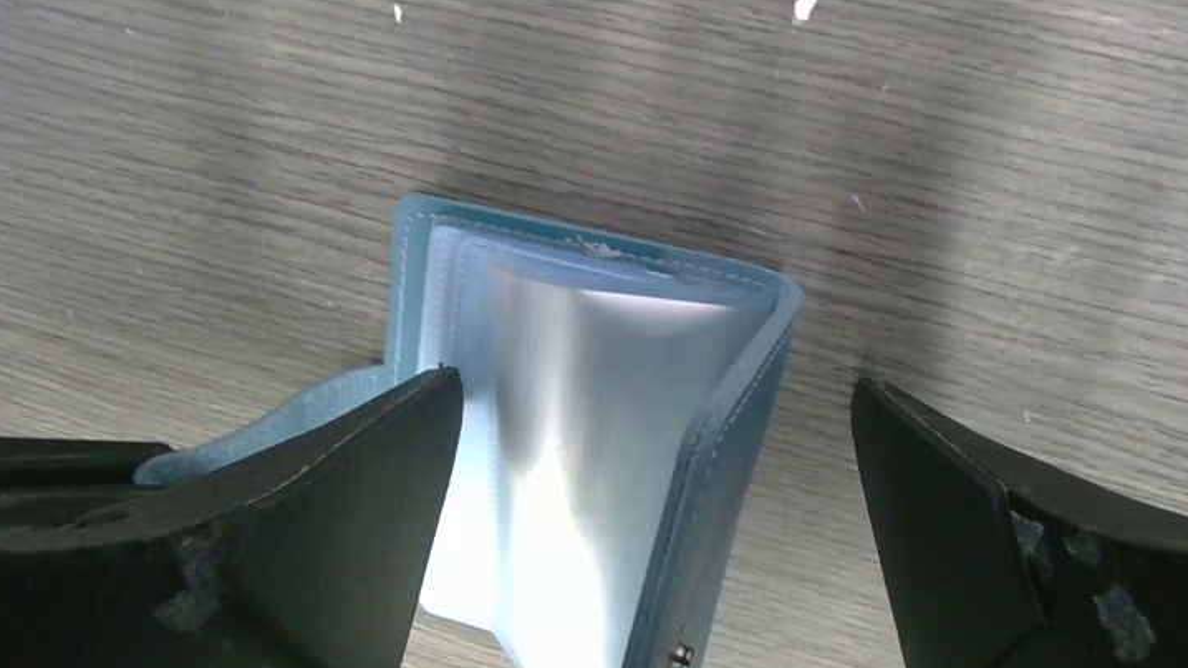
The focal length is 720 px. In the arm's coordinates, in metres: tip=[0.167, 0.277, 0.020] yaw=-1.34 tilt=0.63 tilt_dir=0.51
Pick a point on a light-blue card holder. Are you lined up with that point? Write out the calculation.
Light-blue card holder: at (613, 335)
Where the gripper would land if it went straight down: (648, 395)
Offset right in the image ≈ -0.007 m
Offset up in the image ≈ 0.014 m
Image right, in the arm's axes = (cos(yaw), sin(yaw)) = (cos(-1.34), sin(-1.34)) = (0.229, -0.973)
Image up, in the arm's axes = (-sin(yaw), cos(yaw)) = (0.973, 0.229)
Move = offset right × image right + offset up × image up = -0.007 × (0.229, -0.973) + 0.014 × (0.973, 0.229) = (0.012, 0.010) m
Target = tip + move = (0.167, 0.277) + (0.012, 0.010) = (0.179, 0.287) m
Distance to move = √(0.012² + 0.010²) = 0.016 m
Lined up (within 0.02 m)? 0.016 < 0.02, so yes
